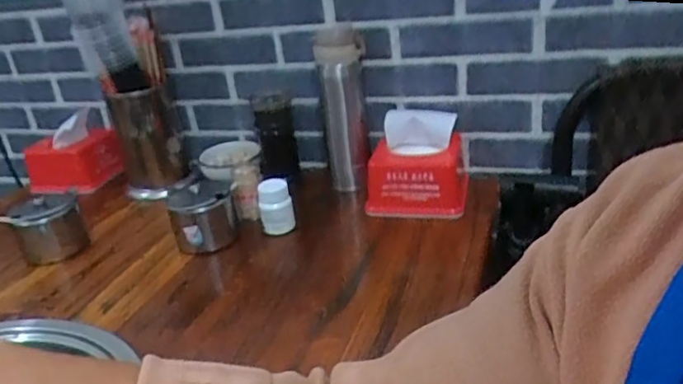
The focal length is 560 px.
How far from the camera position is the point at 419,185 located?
0.721 meters

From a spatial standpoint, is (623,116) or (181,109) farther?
(181,109)

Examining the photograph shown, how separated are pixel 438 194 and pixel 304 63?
0.991ft

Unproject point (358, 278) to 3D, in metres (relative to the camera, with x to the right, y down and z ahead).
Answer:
(0.018, 0.094, 0.609)

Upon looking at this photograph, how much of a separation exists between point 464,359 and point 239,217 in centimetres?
52.6

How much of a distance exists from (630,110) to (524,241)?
0.688 ft

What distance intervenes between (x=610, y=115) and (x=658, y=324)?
0.538 m

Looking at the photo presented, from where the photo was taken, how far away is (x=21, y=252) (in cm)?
71.9

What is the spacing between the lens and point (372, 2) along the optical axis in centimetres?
78.3

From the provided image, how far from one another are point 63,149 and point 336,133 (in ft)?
1.639

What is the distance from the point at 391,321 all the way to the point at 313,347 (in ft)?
0.256

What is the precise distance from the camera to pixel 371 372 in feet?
1.103

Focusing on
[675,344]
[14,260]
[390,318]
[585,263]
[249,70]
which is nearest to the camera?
[675,344]

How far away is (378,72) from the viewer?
792 millimetres

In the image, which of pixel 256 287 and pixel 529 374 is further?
pixel 256 287

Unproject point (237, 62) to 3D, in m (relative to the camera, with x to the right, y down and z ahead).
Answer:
(-0.170, -0.212, 0.920)

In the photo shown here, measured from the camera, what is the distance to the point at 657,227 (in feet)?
0.779

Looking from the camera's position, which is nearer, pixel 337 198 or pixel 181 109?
pixel 337 198

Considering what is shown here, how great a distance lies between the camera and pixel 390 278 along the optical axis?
60.8 centimetres

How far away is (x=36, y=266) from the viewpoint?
721 millimetres

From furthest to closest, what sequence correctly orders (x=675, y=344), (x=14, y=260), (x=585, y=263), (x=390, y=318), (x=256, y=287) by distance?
(x=14, y=260)
(x=256, y=287)
(x=390, y=318)
(x=585, y=263)
(x=675, y=344)

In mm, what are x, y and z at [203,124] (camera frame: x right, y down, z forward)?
(-233, -113, 952)

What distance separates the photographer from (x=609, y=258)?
9.57 inches
